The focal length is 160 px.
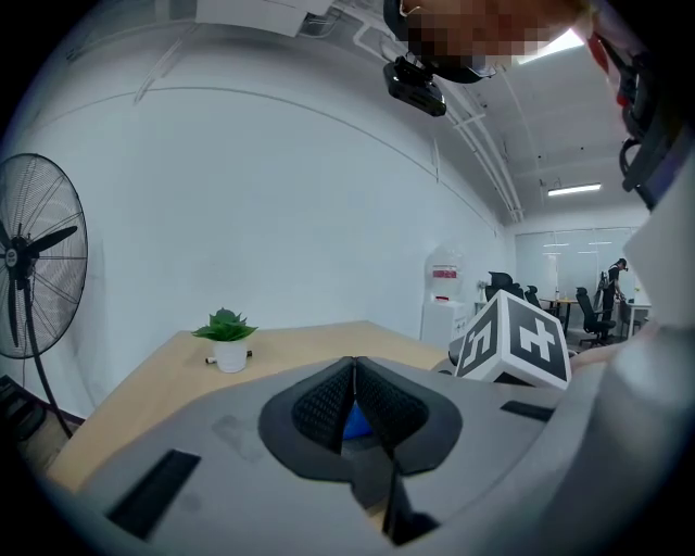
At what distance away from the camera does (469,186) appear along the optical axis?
6.360 feet

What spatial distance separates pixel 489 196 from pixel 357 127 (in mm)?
3286

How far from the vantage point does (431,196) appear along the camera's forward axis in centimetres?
135.0

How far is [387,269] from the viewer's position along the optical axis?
1054mm

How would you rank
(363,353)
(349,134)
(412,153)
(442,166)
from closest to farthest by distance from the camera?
1. (363,353)
2. (349,134)
3. (412,153)
4. (442,166)

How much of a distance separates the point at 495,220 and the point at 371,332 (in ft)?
12.764

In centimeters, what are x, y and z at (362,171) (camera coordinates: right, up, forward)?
(8.1, 68.8, 95.1)

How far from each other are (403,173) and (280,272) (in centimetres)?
118.8

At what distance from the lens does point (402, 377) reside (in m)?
0.076

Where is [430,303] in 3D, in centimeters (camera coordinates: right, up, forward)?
(63.1, -20.5, 119.4)

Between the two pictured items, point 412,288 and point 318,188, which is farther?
point 412,288

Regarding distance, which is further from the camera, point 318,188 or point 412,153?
point 412,153

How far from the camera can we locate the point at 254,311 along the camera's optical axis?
669 millimetres

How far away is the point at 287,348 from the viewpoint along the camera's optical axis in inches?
20.89

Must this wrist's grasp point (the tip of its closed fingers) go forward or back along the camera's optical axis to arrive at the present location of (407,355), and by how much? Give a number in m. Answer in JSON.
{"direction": "forward", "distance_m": 0.401}

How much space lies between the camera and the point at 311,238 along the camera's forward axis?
31.40 inches

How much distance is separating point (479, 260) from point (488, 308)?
2605mm

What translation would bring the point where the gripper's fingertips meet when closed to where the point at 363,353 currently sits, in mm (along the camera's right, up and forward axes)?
(39, -209, 422)

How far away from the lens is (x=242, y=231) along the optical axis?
636 millimetres

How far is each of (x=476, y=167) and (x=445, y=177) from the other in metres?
1.581

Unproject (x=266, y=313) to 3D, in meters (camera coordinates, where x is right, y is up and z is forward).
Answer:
(-0.380, -0.165, 0.696)

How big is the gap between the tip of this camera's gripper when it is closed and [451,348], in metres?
0.100

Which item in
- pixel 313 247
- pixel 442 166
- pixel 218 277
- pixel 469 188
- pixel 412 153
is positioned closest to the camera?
pixel 218 277

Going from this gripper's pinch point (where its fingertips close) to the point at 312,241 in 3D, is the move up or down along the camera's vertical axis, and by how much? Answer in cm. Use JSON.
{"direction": "up", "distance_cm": 23.3}

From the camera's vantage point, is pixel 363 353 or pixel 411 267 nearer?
pixel 363 353

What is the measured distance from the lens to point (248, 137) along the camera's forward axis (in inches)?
23.59

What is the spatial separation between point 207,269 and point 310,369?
75.2 cm
